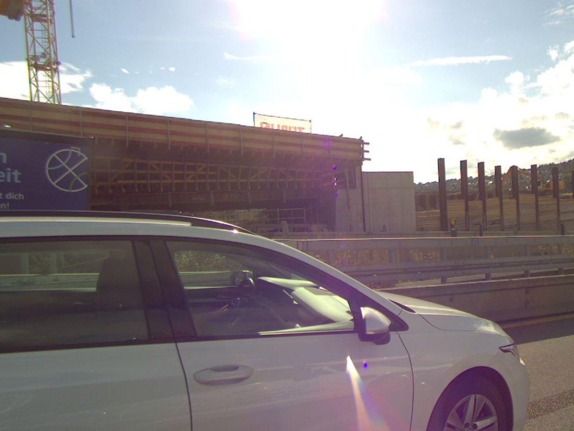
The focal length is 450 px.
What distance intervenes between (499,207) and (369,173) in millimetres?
12096

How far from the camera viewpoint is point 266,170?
2659cm

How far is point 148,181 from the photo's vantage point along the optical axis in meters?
26.8

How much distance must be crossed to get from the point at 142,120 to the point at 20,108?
15.1 feet

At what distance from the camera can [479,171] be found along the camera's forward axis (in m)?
32.3

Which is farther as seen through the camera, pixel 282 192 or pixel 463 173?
pixel 463 173

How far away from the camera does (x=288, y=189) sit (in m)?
27.6

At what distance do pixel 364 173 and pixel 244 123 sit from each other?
876 centimetres

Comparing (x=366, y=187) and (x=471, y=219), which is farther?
(x=471, y=219)

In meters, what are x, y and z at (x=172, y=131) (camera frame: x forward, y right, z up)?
(22.25, -5.41, 3.86)

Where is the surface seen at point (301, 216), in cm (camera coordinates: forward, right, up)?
(3149, 108, -3)

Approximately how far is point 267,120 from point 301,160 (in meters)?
3.25

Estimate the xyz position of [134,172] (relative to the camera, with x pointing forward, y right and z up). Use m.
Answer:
(26.15, -8.36, 2.28)

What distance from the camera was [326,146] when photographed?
1023 inches

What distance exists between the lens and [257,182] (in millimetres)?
26511

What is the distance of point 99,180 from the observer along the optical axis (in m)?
15.5

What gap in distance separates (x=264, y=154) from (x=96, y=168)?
11.2m

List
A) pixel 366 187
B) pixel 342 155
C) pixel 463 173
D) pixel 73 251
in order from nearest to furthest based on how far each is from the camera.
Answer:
pixel 73 251 < pixel 342 155 < pixel 366 187 < pixel 463 173

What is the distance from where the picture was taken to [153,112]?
2190cm

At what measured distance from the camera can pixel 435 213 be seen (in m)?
30.7

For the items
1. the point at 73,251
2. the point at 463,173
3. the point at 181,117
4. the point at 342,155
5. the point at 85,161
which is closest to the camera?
the point at 73,251

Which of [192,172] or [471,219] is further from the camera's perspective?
[471,219]

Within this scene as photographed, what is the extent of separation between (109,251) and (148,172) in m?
25.7
